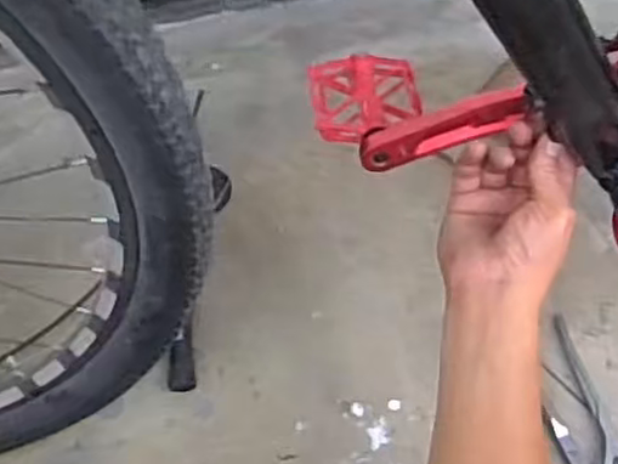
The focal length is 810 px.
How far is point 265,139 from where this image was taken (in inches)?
38.28

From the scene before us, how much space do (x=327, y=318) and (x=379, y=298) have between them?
6.3 cm

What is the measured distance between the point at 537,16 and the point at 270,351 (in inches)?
19.12

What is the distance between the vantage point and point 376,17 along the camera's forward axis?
106.9 centimetres

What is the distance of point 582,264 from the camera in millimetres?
837

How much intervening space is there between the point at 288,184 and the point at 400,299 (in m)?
0.194

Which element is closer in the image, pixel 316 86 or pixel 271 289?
pixel 316 86

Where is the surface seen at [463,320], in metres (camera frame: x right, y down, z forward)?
(0.101, 0.057, 0.520)

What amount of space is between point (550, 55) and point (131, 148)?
24.6cm

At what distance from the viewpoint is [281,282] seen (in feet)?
3.010

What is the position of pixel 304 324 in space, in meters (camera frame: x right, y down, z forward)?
(-0.004, 0.099, 0.853)

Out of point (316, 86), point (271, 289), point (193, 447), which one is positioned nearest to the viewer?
point (316, 86)

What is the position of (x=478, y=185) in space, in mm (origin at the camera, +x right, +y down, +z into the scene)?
(120, -32, 571)

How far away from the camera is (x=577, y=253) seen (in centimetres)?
84.4

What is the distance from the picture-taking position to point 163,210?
1.749ft

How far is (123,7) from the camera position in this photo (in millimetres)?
432

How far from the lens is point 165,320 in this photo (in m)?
0.632

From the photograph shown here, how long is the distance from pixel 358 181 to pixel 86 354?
0.384 m

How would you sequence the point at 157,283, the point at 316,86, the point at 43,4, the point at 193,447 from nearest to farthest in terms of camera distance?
1. the point at 43,4
2. the point at 157,283
3. the point at 316,86
4. the point at 193,447

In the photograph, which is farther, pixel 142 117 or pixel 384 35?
pixel 384 35

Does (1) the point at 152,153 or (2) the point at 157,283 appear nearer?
(1) the point at 152,153

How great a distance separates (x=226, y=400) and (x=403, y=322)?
202mm

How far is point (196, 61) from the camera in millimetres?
1065
